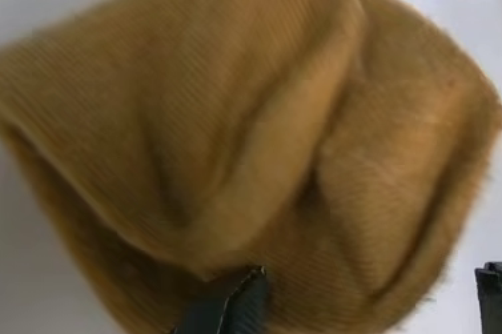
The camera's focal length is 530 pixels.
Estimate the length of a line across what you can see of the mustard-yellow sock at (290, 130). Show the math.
Actual span: about 8.9 cm
Opposite edges: (79, 266), (443, 32)
Span in the image = sqrt((443 - 79)^2 + (266 - 32)^2) = 433 px
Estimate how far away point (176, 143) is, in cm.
9.6
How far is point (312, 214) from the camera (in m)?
0.099
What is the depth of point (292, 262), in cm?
9.8
